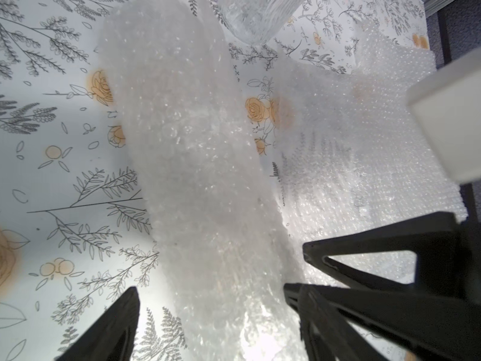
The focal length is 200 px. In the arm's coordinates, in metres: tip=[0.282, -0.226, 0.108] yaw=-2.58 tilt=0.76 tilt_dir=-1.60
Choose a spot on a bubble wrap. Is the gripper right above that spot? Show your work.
Bubble wrap: pixel (363, 178)
Going straight down, the gripper lands at: (171, 259)
Offset right in the picture: about 0.280 m
Offset up in the picture: about 0.079 m
Picture right, in the arm's axes = (cos(yaw), sin(yaw)) = (cos(-2.58), sin(-2.58)) = (-0.846, -0.533)
Picture up, in the arm's axes = (-sin(yaw), cos(yaw)) = (0.533, -0.846)
Move = offset right * picture right + offset up * picture up = 0.280 * (-0.846, -0.533) + 0.079 * (0.533, -0.846) = (-0.195, -0.216) m
New position = tip + move = (0.282, -0.226) + (-0.195, -0.216) = (0.087, -0.442) m
Length of the move = sqrt((-0.195)^2 + (-0.216)^2) = 0.291 m
Lined up (within 0.02 m)? 0.291 >= 0.02, so no
